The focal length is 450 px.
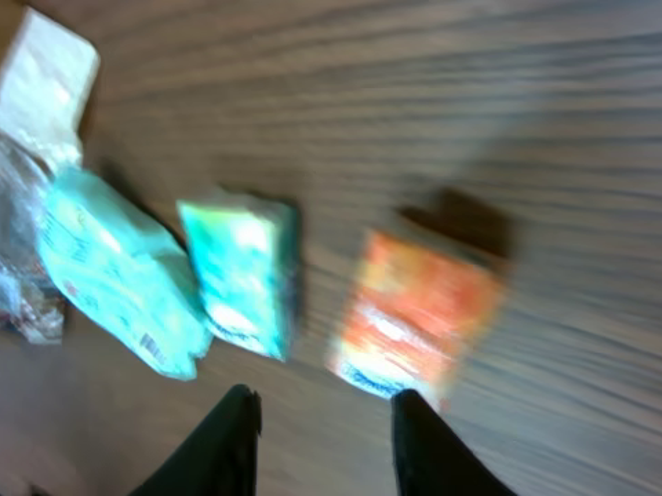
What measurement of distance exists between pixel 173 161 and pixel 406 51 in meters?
0.136

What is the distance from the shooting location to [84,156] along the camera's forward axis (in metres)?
0.268

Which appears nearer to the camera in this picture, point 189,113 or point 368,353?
point 368,353

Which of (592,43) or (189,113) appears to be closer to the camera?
(592,43)

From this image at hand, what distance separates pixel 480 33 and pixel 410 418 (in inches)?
5.33

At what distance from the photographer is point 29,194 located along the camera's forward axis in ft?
0.915

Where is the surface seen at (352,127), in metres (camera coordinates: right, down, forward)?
(0.009, -0.050, 0.187)

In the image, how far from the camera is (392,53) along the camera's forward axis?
0.170m

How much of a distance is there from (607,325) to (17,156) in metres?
0.319

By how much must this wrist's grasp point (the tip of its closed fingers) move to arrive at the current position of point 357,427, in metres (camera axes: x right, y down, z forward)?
(0.014, 0.063, 0.148)

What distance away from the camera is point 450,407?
21.2cm

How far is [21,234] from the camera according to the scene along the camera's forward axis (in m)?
0.289

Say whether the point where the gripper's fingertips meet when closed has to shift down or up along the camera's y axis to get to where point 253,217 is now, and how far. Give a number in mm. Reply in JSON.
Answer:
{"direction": "up", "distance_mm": 48}

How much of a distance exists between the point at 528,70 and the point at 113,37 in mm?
200

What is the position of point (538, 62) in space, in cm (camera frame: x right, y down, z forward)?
(7.1, -6.3, 15.0)

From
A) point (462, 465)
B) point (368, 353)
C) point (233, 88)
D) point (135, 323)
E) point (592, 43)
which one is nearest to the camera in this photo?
point (462, 465)

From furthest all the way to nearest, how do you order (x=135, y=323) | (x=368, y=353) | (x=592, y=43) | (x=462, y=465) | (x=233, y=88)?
1. (x=135, y=323)
2. (x=233, y=88)
3. (x=368, y=353)
4. (x=592, y=43)
5. (x=462, y=465)

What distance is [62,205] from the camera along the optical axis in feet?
0.759

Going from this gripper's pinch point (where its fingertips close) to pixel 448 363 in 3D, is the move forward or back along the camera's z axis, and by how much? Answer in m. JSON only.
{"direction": "forward", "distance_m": 0.078}

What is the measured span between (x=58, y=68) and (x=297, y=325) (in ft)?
0.609

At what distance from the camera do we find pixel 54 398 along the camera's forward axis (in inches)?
15.51

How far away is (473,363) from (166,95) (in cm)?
19.7

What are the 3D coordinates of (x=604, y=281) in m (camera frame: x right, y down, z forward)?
(0.101, 0.013, 0.163)

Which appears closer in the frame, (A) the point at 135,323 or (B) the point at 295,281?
(B) the point at 295,281

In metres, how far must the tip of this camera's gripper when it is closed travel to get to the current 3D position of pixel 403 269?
0.081

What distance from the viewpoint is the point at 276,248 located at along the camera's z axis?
0.196m

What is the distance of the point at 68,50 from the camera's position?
0.234 m
